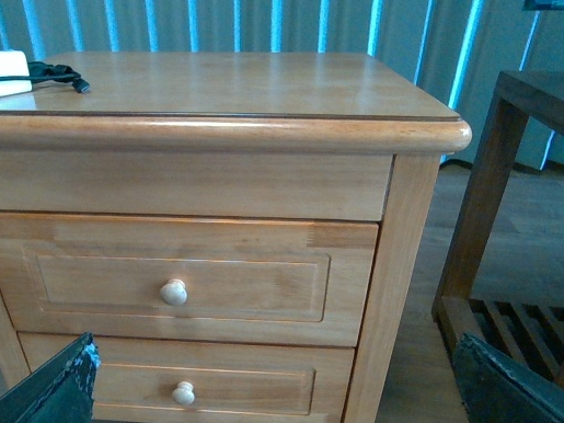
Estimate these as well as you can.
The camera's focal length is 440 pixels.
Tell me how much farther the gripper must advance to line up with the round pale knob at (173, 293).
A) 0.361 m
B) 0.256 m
B)
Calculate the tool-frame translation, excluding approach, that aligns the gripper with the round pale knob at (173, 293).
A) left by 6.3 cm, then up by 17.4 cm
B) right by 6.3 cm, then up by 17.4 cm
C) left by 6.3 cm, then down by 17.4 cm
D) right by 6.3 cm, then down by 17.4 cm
C)
